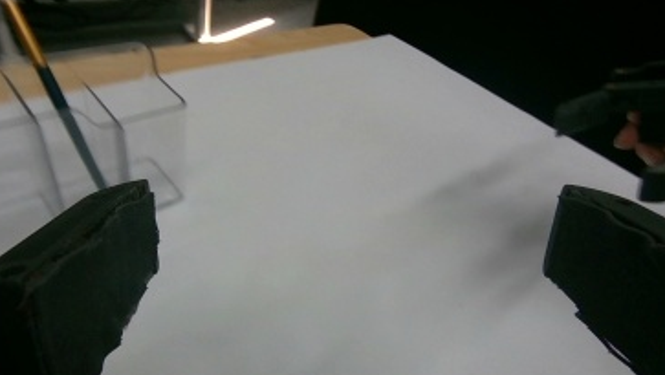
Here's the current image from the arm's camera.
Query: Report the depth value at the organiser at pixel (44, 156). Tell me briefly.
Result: 203 mm.
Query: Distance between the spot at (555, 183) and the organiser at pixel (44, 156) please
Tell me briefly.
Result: Roughly 472 mm.
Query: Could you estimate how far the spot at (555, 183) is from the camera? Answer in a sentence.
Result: I'd estimate 452 mm.
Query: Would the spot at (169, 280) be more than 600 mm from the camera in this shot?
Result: No.
